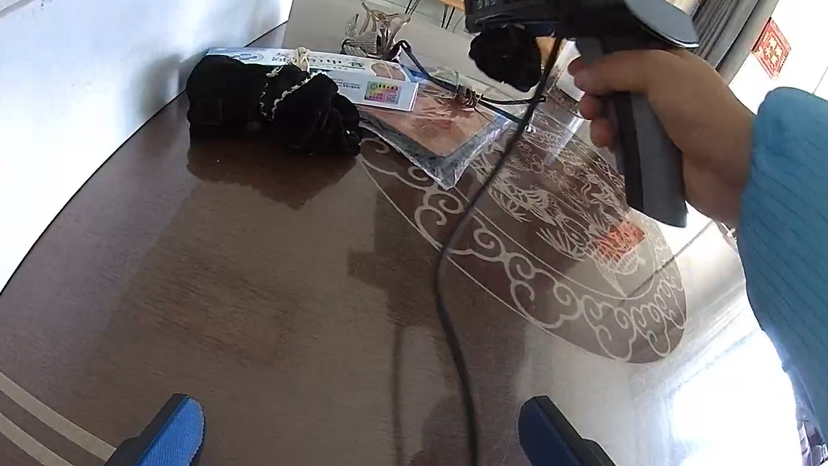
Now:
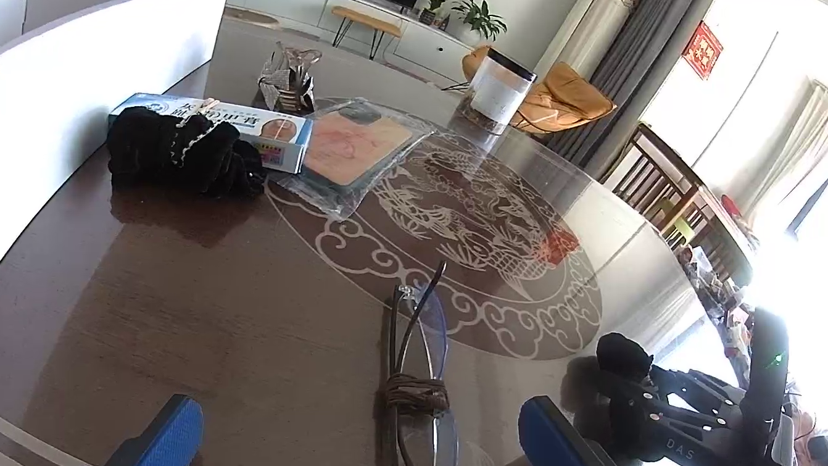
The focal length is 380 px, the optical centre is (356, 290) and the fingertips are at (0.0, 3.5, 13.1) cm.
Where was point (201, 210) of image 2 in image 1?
[288, 171]
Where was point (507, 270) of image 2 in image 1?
[603, 262]
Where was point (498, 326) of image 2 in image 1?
[597, 322]
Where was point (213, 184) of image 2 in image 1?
[308, 140]
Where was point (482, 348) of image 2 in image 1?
[582, 346]
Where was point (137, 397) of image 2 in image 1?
[202, 385]
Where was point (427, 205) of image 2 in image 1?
[524, 186]
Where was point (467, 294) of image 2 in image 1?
[567, 285]
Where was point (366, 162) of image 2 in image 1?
[463, 135]
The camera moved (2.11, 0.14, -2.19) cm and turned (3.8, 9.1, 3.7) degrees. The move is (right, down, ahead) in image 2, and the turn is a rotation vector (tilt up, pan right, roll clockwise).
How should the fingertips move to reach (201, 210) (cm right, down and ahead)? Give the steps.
Same point in image 1: (288, 171)
Lens distortion: too large to triangulate
Depth by eye ≈ 21.0 cm
Right of the camera ≈ -9.2 cm
Down from the camera ≈ -4.8 cm
Offset = (right, down, depth) − fingertips = (-9.2, -4.8, 21.0) − (0.0, 3.5, 13.1) = (-9.2, -8.3, 7.9) cm
Would closing now pinch that exact spot? no
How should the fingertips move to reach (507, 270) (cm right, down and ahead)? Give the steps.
Same point in image 1: (603, 262)
Lens distortion: too large to triangulate
Depth by eye ≈ 29.2 cm
Right of the camera ≈ 12.3 cm
Down from the camera ≈ -1.6 cm
Offset = (right, down, depth) − fingertips = (12.3, -1.6, 29.2) − (0.0, 3.5, 13.1) = (12.3, -5.1, 16.1) cm
Would closing now pinch that exact spot? no
